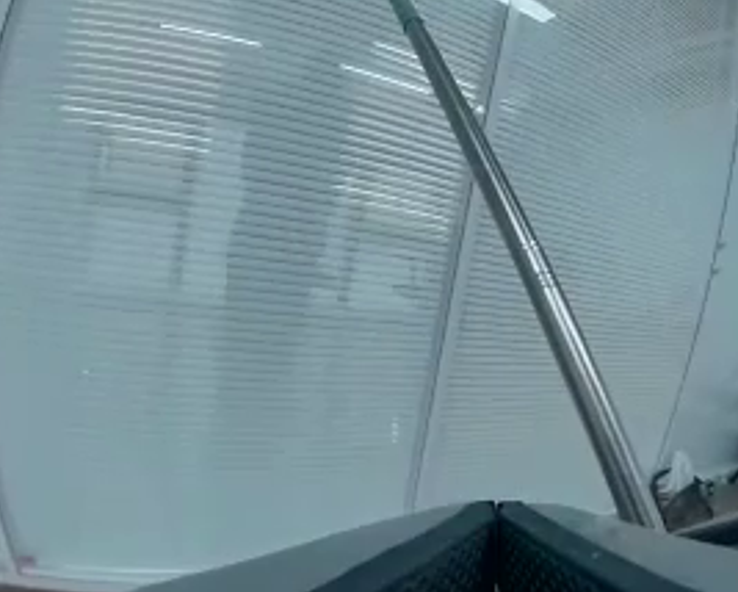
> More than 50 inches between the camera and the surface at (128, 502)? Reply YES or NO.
NO
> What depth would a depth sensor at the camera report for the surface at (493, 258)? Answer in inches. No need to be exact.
39 inches
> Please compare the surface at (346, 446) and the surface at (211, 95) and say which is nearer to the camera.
The surface at (211, 95)
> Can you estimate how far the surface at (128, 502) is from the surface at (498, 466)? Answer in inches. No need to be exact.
38 inches
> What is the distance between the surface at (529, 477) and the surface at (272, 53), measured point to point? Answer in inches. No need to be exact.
51 inches
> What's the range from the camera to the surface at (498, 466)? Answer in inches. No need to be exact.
44 inches
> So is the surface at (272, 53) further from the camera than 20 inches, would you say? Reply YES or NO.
YES
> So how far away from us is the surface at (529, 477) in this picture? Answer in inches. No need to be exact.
46 inches
